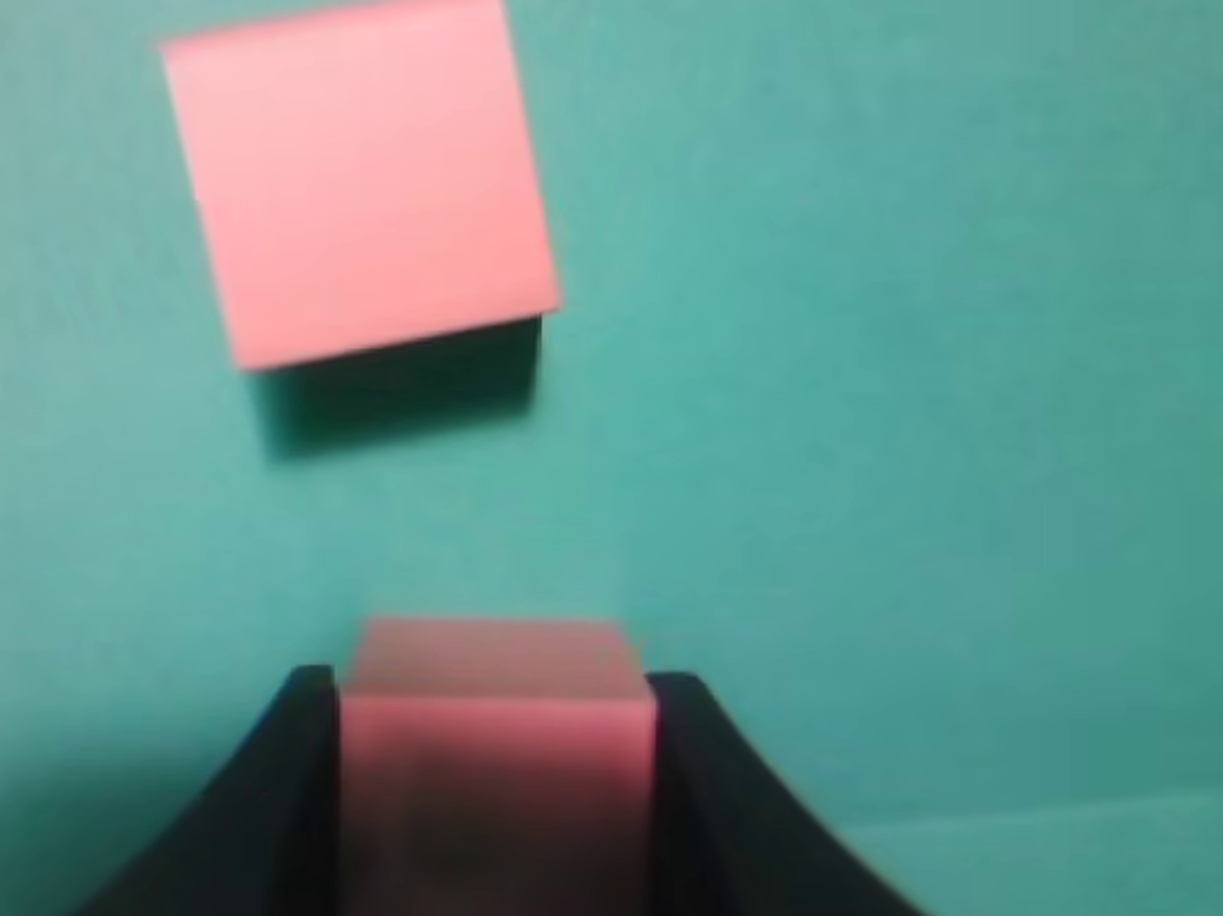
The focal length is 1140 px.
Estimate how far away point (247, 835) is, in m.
0.085
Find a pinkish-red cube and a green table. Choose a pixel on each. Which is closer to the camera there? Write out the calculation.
Pinkish-red cube: at (494, 810), depth ≈ 10.5 cm
Green table: at (910, 366), depth ≈ 13.0 cm
Comparison: 10.5 < 13.0
Closer: pinkish-red cube
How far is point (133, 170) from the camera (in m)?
0.127
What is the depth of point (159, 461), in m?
0.130
